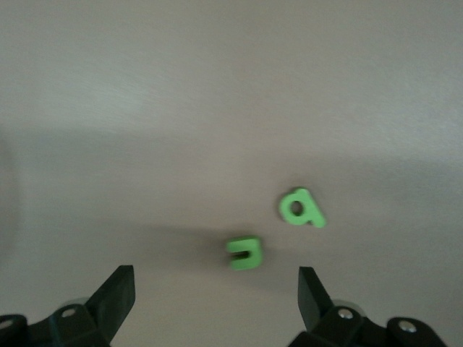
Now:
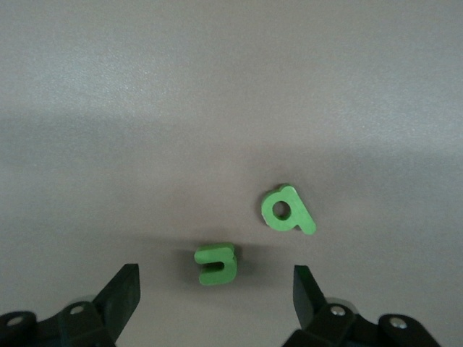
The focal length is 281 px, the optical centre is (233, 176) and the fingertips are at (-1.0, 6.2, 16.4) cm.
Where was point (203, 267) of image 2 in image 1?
[232, 255]
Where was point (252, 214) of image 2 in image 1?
[272, 211]
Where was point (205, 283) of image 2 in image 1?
[235, 269]
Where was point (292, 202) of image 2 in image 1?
[305, 202]
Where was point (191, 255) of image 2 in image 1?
[220, 244]
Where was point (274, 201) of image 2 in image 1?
[290, 201]
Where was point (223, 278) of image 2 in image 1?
[249, 264]
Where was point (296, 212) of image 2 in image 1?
[308, 209]
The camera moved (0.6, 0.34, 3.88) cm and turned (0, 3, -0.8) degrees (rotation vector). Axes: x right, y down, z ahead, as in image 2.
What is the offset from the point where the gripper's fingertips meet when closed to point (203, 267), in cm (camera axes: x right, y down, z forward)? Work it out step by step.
Match in image 1: (232, 255)
Lens distortion: small
Corrected for the turn = (232, 255) rotated by (0, -3, 0.8) degrees = (216, 255)
Disparity in x = 216 − 203 = 13 px
Pixels from centre = 216 − 233 = -17 px
Depth = (focal length × move right − pixels from centre × move ahead) / disparity = (281 × 0.6 − (-17) × 3.88) / 13 = (168.6 − (-65.96)) / 13 = 234.56 / 13 = 18.0 cm
Right of the camera = (x − centre x) × depth / focal length = (203 − 233) × 18.0 / 281 = -1.9 cm
Down from the camera = (y − centre y) × depth / focal length = (267 − 176) × 18.0 / 281 = 5.8 cm
Offset = (right, down, depth) − fingertips = (-1.9, 5.8, 18.0) − (-1.0, 6.2, 16.4) = (-0.9, -0.4, 1.6) cm
Between the fingers? no
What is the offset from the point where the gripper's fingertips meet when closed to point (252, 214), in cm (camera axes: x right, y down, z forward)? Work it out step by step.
Match in image 1: (272, 211)
Lens distortion: small
Corrected for the turn = (272, 211) rotated by (0, -3, 0.8) degrees = (257, 211)
Disparity in x = 257 − 252 = 5 px, too small to triangulate
Depth ≈ 17.1 cm
Right of the camera = (x − centre x) × depth / focal length = (252 − 233) × 17.1 / 281 = 1.2 cm
Down from the camera = (y − centre y) × depth / focal length = (214 − 176) × 17.1 / 281 = 2.3 cm
Offset = (right, down, depth) − fingertips = (1.2, 2.3, 17.1) − (-1.0, 6.2, 16.4) = (2.2, -3.9, 0.7) cm
Between the fingers? no
